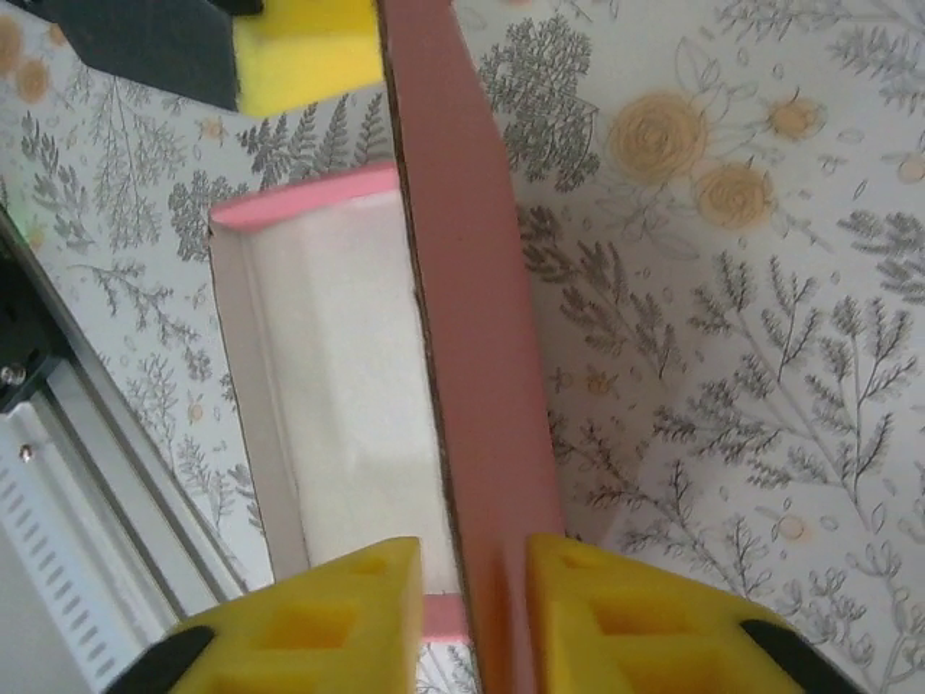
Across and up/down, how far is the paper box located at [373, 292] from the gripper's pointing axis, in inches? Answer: 1.8 in to the left, then 0.9 in down.
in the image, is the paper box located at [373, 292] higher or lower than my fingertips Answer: Higher.
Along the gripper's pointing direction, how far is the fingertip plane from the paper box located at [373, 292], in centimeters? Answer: 20.0 cm.
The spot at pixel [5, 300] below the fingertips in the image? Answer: No.
